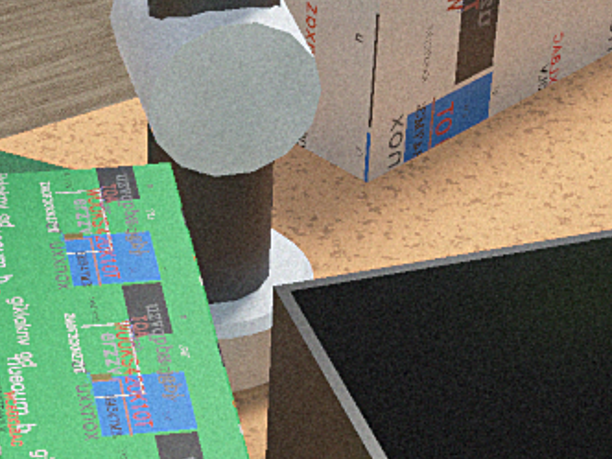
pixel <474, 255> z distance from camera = 811 millimetres
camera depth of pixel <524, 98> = 1134 millimetres
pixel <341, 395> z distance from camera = 743 millimetres
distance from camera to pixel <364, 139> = 1056 millimetres
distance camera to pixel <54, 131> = 1092 millimetres
